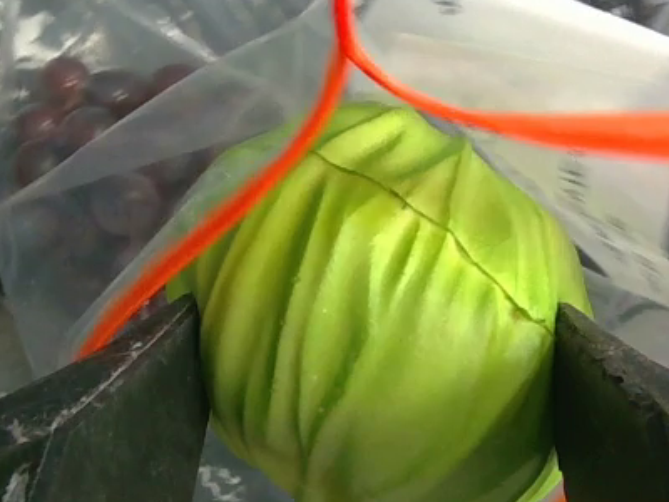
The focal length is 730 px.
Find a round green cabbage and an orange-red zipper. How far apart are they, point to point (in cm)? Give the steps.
Round green cabbage: at (378, 302), depth ≈ 11.7 cm
Orange-red zipper: at (596, 131), depth ≈ 12.6 cm
Offset across the image ≈ 4.7 cm
Depth offset = 12.6 − 11.7 = 0.9 cm
Straight-line distance = √(offset across the image² + depth offset²) = √(4.7² + 0.9²) = 4.8 cm
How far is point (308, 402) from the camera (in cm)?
11.6
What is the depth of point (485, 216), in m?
0.13
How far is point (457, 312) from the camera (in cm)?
11.8
